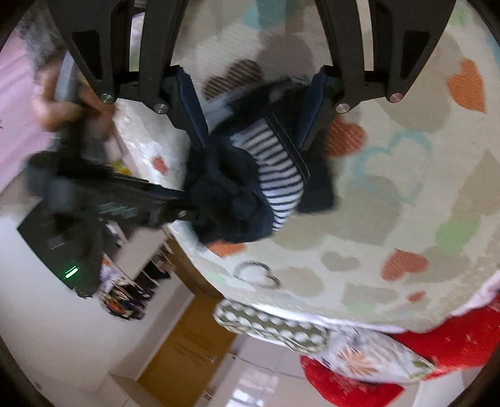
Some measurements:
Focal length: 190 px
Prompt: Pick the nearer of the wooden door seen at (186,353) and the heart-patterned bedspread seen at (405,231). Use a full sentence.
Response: In this photo, of the wooden door seen at (186,353) and the heart-patterned bedspread seen at (405,231), the one closer to the camera is the heart-patterned bedspread.

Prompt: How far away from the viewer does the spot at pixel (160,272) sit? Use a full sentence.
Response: The camera sees the spot at pixel (160,272) at a depth of 192.0 cm.

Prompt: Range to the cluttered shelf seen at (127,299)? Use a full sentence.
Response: The cluttered shelf seen at (127,299) has a depth from the camera of 144.9 cm.

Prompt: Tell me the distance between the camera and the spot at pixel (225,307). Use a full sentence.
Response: The camera's distance to the spot at pixel (225,307) comes out to 61.1 cm.

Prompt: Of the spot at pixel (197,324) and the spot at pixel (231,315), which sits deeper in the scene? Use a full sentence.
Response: From the camera's viewpoint, the farther of the spot at pixel (197,324) and the spot at pixel (231,315) is the spot at pixel (197,324).

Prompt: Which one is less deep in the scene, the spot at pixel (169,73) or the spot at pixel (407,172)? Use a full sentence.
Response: Between the spot at pixel (407,172) and the spot at pixel (169,73), the nearer to the camera turns out to be the spot at pixel (169,73).

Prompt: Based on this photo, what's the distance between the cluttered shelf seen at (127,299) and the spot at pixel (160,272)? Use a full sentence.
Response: The cluttered shelf seen at (127,299) and the spot at pixel (160,272) sit about 55.4 cm from each other.

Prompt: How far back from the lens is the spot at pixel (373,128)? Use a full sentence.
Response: The estimated depth of the spot at pixel (373,128) from the camera is 15.1 cm.

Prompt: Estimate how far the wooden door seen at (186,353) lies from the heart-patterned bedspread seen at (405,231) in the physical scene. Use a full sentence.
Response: The heart-patterned bedspread seen at (405,231) and the wooden door seen at (186,353) are 305.7 cm apart.

